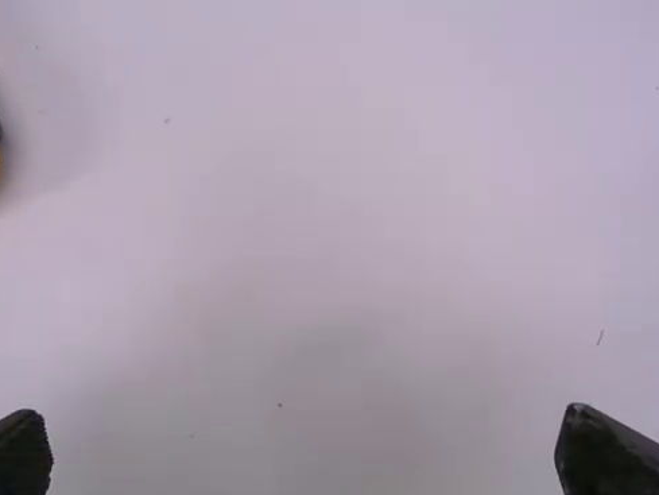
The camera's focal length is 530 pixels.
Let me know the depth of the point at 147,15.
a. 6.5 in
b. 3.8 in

a

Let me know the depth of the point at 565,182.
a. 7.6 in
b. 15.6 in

a

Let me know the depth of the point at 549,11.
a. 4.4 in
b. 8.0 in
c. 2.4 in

b

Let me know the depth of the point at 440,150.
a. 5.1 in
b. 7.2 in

b

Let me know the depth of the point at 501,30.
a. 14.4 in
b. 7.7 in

b

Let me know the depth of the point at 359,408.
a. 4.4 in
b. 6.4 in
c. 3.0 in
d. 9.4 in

b

